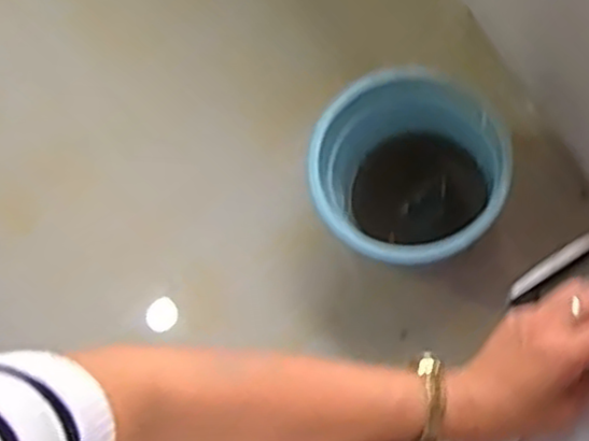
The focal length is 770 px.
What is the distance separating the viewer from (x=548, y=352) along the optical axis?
465mm

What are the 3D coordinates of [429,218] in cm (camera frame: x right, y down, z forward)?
(25.7, -0.2, 143.4)

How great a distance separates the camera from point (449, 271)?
1.554 meters

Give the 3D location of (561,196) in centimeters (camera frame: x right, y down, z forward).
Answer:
(51.7, -4.5, 142.1)

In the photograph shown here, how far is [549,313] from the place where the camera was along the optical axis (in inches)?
19.00

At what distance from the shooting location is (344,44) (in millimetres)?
1871

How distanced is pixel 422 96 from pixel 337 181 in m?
0.215

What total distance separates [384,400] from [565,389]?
0.118m

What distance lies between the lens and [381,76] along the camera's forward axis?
1.333 m

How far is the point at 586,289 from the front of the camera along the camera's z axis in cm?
48.6

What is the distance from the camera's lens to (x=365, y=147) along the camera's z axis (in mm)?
1435

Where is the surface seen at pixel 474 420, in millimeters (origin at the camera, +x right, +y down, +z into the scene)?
(115, 127, 479)

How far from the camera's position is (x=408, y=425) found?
1.564 ft

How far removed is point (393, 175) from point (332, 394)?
102.6 centimetres

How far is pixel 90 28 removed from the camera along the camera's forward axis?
2.337 m
